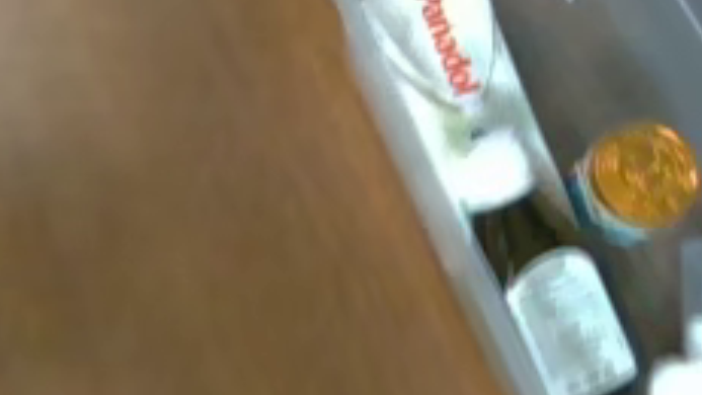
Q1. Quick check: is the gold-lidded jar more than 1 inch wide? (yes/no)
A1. Yes.

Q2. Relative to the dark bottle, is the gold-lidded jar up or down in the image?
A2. Up.

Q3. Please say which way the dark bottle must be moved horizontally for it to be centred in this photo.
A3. Left.

